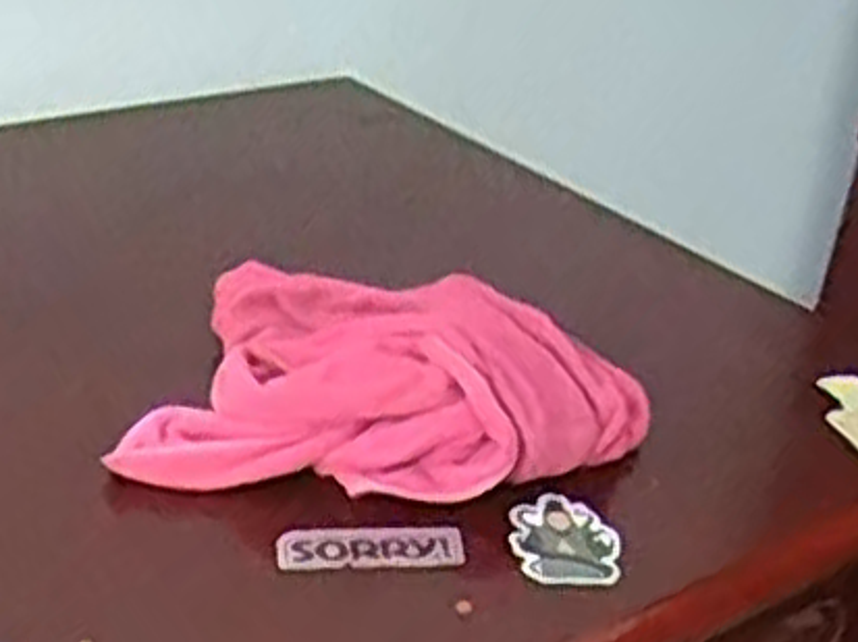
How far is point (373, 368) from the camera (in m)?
0.555
